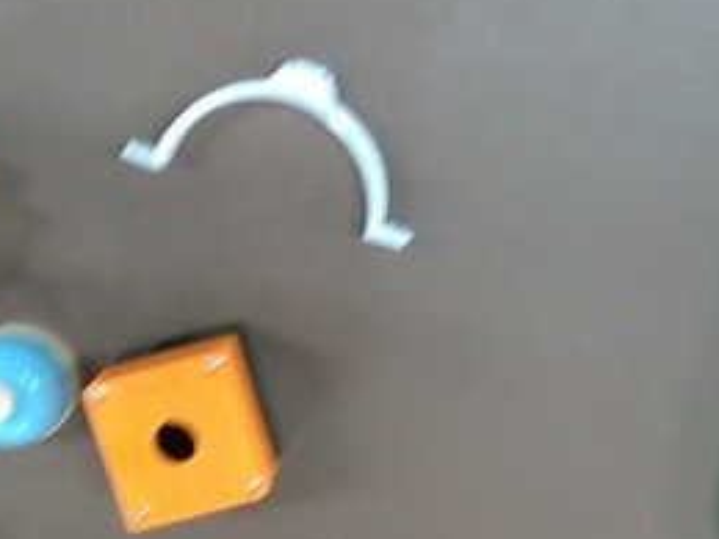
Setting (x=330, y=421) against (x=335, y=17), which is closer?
(x=335, y=17)

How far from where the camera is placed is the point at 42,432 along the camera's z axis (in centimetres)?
57.2

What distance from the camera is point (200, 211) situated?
1.884 ft

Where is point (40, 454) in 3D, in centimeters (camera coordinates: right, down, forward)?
(-17.6, 10.2, 60.5)

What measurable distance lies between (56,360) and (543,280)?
0.856 ft

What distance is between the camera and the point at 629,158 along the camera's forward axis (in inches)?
21.84

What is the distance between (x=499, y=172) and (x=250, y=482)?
20.3 centimetres

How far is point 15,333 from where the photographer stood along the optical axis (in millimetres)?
581

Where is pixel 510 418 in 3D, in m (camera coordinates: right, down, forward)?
(0.083, 0.081, 0.584)

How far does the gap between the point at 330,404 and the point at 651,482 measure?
0.598 feet

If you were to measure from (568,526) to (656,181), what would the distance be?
198 mm

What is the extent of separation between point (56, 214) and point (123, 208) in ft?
0.118

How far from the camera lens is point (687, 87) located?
0.546 m

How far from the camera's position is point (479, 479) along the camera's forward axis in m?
0.591

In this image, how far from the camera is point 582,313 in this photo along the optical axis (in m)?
0.571

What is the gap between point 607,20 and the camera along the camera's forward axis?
1.781 ft

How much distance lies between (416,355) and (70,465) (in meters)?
0.202

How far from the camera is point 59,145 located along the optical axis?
57.3 cm

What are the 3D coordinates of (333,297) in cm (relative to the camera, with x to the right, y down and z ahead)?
(-1.3, 1.5, 57.8)
